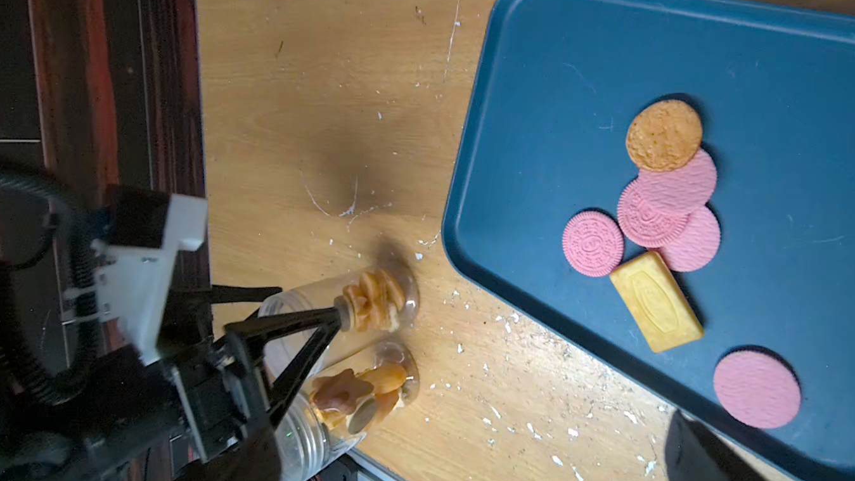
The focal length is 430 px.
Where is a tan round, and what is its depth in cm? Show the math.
Position in the image: (666, 128)
Edges: (664, 101), (664, 171)
Size in pixels = 171 - 101 = 70 px
Physical size ~ 4.0 cm
Distance from the camera = focal length * physical size / size in pixels = 430 * 4.0 / 70 = 24.6 cm
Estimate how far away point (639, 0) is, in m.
0.267
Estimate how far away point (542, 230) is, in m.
0.318
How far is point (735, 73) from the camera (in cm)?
24.1
